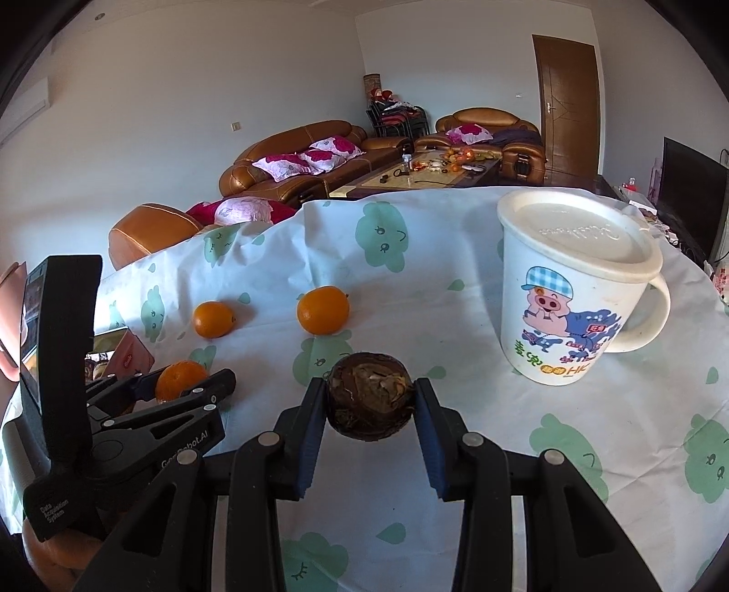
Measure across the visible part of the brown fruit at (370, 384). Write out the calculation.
Actual span ≈ 3.7 cm
Opposite edges: (370, 441), (371, 353)
Span in the image = √((371 − 370)² + (441 − 353)²) = 88 px
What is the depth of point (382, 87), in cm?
325.4
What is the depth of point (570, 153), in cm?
262.7
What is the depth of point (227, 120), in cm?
198.3
